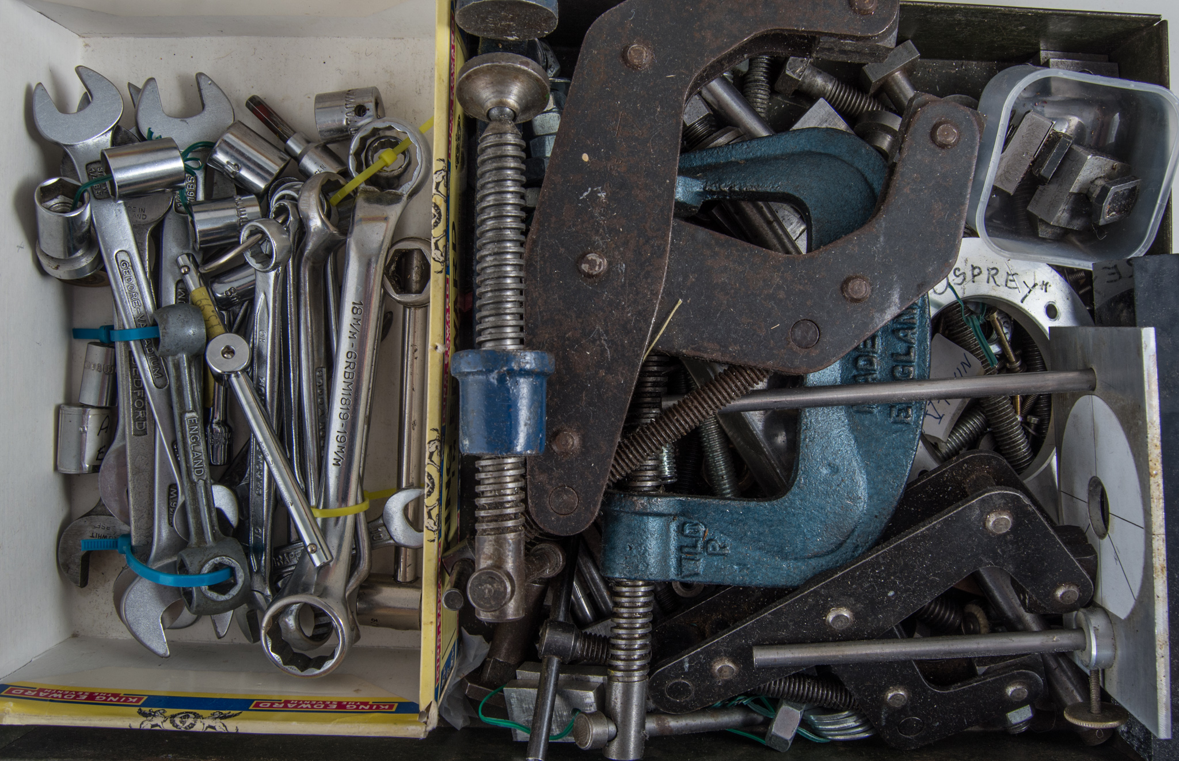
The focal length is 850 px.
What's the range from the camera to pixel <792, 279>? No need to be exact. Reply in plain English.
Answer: 229 mm or so.
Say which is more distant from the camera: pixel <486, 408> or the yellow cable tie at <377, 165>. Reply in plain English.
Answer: The yellow cable tie at <377, 165>, by depth.
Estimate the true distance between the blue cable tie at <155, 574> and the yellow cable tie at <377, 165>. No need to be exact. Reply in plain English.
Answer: They're about 154 mm apart.
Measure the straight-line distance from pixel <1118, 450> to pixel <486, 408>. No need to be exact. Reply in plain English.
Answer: I get 189 mm.
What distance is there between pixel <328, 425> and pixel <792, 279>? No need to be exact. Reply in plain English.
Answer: Straight line: 160 mm.
